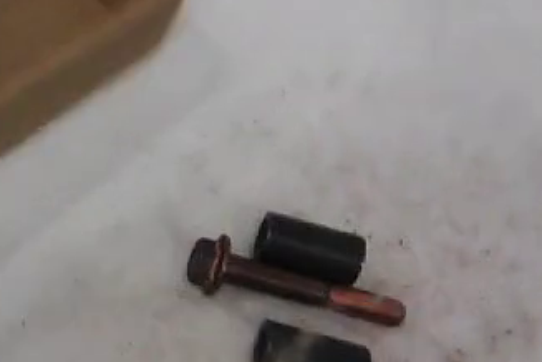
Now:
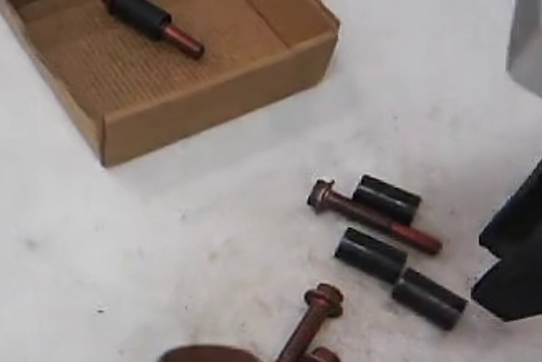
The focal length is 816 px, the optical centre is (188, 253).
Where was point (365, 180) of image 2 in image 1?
[275, 223]
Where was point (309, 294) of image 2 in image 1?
out of view
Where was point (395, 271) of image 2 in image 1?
out of view
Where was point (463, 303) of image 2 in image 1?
out of view
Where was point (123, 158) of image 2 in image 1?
out of view
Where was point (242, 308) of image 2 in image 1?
out of view
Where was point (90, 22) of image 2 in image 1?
out of view
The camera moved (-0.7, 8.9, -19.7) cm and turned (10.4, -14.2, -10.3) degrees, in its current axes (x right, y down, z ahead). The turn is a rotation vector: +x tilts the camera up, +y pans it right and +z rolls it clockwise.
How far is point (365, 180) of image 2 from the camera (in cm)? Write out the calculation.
Match in image 1: (275, 223)
Lens distortion: small
Without the rotation = (275, 223) rotated by (-10.4, 14.2, 10.3) degrees = (482, 411)
Disparity in y = 411 − 180 = 231 px
Pixels from centre = 411 − 253 = 158 px
Depth = (focal length × move down − pixels from centre × move ahead) ÷ disparity = (816 × 8.9 − 158 × (-19.7)) ÷ 231 = (7262.4 − (-3112.6)) ÷ 231 = 10375 ÷ 231 = 44.9 cm
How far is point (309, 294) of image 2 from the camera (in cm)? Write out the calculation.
Match in image 1: out of view, so can't triangulate
Depth by eye ≈ 40.7 cm
